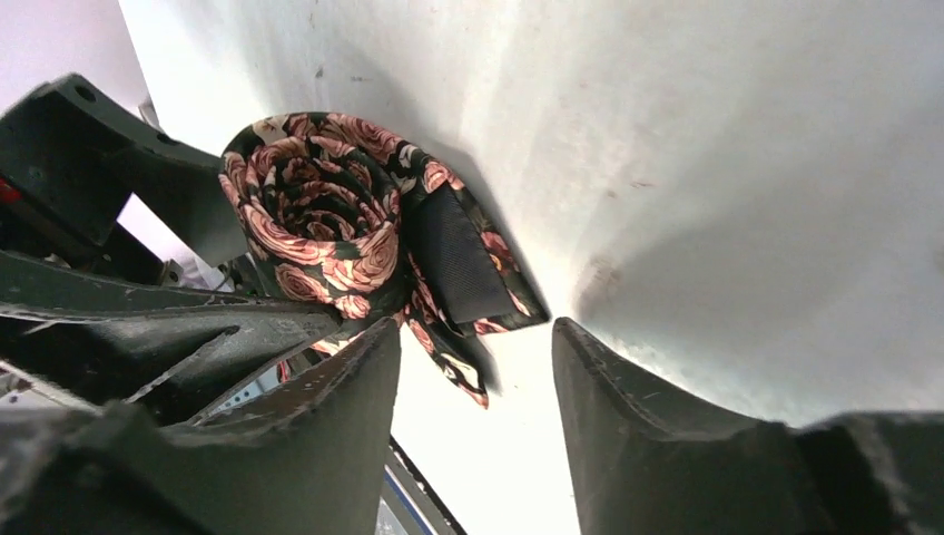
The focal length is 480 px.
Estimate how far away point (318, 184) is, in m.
0.196
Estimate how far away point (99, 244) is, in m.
0.195
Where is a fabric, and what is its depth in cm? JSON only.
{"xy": [328, 183], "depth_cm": 19.5}
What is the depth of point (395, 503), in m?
0.429
